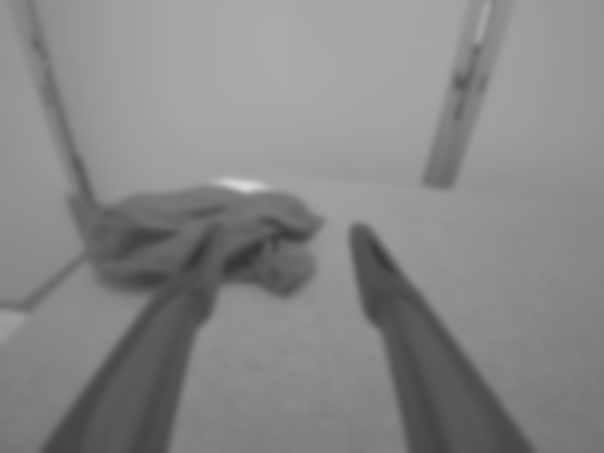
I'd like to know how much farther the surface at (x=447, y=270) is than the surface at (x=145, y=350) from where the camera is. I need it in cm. 23.9
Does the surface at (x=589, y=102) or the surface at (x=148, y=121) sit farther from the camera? surface at (x=148, y=121)
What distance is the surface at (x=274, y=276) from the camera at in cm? 25.9
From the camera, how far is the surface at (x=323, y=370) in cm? 21.4
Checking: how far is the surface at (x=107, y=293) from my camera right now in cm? 26.6
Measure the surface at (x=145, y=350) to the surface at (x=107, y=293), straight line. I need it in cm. 25.2
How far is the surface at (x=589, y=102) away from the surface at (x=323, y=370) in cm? 80.5
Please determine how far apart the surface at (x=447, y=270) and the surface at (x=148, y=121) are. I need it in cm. 78.4
